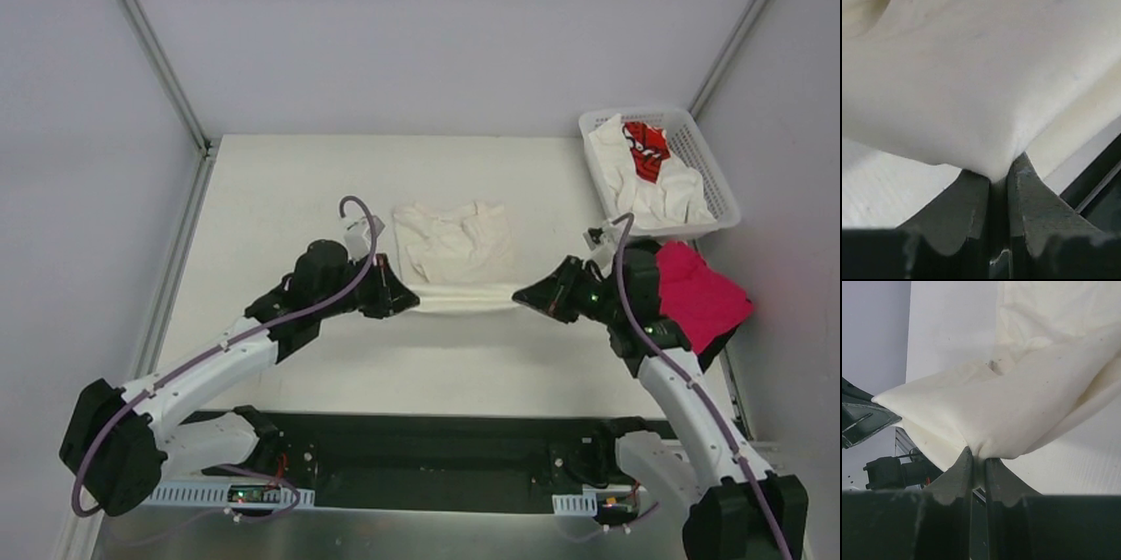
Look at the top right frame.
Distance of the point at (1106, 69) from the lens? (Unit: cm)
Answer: Approx. 17 cm
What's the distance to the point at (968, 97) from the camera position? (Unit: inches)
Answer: Approx. 5 in
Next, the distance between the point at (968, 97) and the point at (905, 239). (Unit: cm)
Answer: Approx. 10 cm
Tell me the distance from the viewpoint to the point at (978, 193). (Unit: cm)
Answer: Approx. 10 cm
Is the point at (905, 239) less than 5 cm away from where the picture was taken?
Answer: Yes
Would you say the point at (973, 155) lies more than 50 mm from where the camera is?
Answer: Yes
